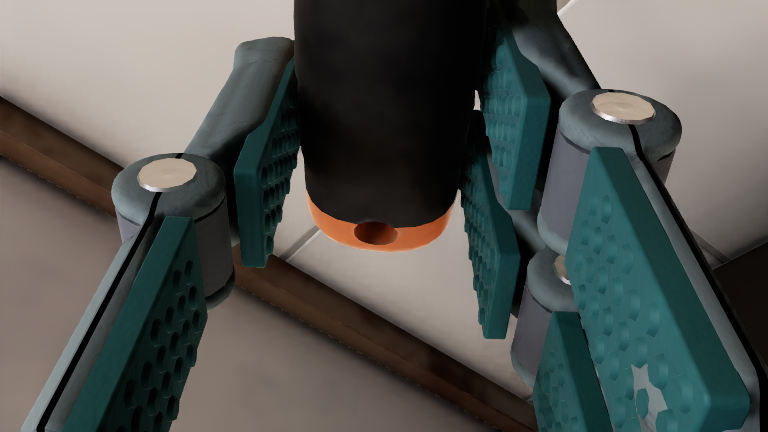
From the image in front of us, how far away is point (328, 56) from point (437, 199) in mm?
41

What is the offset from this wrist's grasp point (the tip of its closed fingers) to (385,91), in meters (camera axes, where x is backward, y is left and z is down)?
(0.017, 0.000, -0.004)

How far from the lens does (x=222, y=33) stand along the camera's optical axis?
0.833 feet

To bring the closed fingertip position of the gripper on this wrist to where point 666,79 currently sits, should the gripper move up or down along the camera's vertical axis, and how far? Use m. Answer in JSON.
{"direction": "up", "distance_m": 0.030}

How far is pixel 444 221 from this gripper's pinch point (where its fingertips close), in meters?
0.028

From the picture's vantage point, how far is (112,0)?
0.825ft

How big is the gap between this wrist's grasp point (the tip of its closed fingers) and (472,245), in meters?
0.026

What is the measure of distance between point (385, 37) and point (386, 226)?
0.055 m

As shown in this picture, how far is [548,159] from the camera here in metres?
0.104

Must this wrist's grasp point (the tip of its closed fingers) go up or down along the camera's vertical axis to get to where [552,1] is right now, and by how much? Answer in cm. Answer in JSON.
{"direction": "up", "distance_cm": 2.2}

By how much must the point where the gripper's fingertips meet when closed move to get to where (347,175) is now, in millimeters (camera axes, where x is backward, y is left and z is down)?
(-2, 7, 8)

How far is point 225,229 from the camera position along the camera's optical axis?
0.329 ft

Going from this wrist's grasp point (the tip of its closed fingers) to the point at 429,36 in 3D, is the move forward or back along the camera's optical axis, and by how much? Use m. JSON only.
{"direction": "back", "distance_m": 0.025}

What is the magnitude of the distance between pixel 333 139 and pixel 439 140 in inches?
0.71

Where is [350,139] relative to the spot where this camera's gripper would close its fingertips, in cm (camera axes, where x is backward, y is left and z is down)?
(0.7, 0.6, 0.2)

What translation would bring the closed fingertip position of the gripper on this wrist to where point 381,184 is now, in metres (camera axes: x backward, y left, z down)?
(-0.002, 0.001, 0.010)

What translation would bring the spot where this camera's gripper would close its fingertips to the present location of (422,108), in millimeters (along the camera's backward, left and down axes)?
(14, -6, -2)

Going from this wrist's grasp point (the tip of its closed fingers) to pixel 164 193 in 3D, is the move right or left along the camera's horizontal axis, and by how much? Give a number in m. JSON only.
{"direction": "left", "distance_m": 0.029}

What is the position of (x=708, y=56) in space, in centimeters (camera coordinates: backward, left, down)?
(-23.0, -10.4, -5.1)

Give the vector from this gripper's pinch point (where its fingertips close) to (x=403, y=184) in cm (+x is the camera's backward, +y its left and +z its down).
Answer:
(-0.2, -0.3, 1.0)
